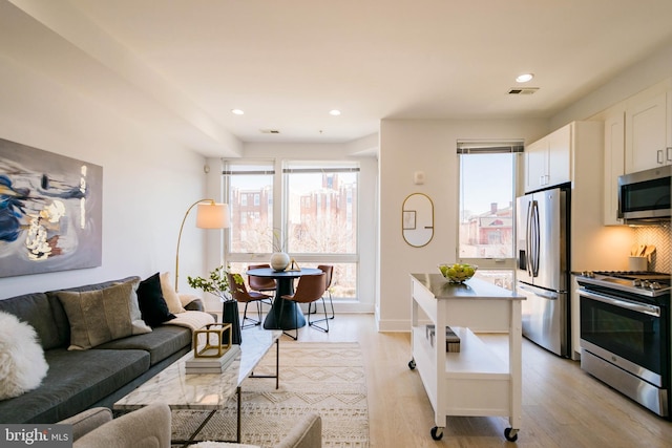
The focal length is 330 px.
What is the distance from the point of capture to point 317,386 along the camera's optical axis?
108 inches

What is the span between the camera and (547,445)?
200 cm

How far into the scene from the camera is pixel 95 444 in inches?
35.6

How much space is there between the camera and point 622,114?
3.05 meters

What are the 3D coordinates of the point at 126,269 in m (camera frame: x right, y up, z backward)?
(-2.17, -0.47, -3.41)

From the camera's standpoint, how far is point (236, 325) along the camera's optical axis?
2.42 meters

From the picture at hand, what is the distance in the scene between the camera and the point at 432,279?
2.82m

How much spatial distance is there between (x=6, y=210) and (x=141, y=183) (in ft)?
4.90

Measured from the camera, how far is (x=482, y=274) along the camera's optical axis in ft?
14.5

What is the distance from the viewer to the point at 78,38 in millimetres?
2104

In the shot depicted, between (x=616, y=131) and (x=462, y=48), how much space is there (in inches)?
70.2

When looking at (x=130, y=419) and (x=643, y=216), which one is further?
(x=643, y=216)

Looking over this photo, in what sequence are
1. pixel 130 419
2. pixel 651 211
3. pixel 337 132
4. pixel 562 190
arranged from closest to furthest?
pixel 130 419
pixel 651 211
pixel 562 190
pixel 337 132

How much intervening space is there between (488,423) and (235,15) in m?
3.25

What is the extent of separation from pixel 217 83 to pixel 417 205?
270 cm

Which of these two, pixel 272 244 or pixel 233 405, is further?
pixel 272 244

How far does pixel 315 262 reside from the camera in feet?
17.8

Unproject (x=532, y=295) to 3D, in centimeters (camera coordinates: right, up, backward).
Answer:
(225, -81, -376)

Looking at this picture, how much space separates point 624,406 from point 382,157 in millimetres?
3280

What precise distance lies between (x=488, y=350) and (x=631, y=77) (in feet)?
9.14

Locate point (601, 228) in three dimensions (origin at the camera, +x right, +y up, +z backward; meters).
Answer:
(2.67, -0.04, -3.31)

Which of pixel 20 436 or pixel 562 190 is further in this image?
pixel 562 190

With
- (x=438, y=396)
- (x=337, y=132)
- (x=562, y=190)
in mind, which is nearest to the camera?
(x=438, y=396)
